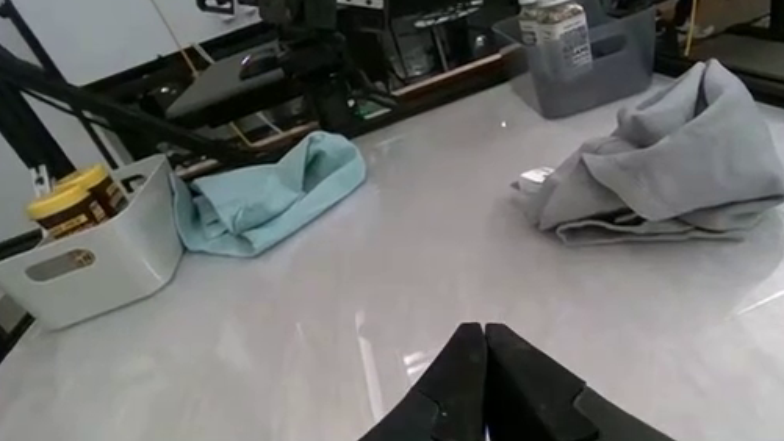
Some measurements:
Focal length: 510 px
the grey cloth at (675, 180) width estimate: 9.6 centimeters
real distance the white bin at (88, 272) to the teal cloth at (248, 202): 15.4 centimeters
the white bin at (88, 272) distance from viewpoint: 45.4 centimeters
nearest to cam (the teal cloth at (248, 202)|the grey cloth at (675, 180)): The grey cloth
